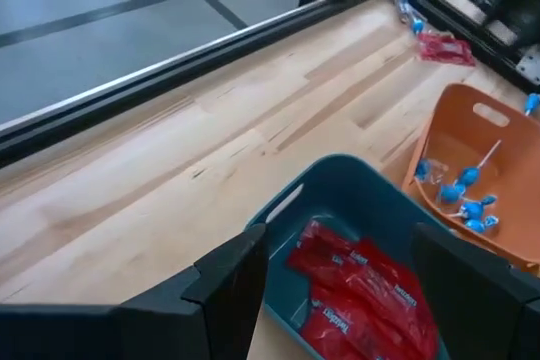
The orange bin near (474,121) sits 380 mm from the gripper's fingertips.
